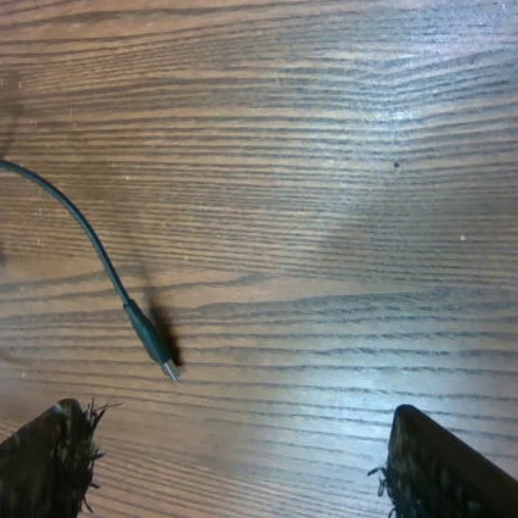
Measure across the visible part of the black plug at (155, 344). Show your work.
Physical span ≈ 4.9 cm
Edges: (125, 304), (179, 377)
Span in the image = √((179 - 125)² + (377 - 304)²) = 91 px
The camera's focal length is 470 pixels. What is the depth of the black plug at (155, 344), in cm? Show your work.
Distance from the camera = focal length · physical span / span in the image = 470 · 4.9 / 91 = 25.3 cm
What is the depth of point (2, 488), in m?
0.063
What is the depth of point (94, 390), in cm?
28.5
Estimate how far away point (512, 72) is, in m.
0.165
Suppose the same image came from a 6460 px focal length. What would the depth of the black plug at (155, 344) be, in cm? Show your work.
Distance from the camera = focal length · physical span / span in the image = 6460 · 4.9 / 91 = 347.8 cm
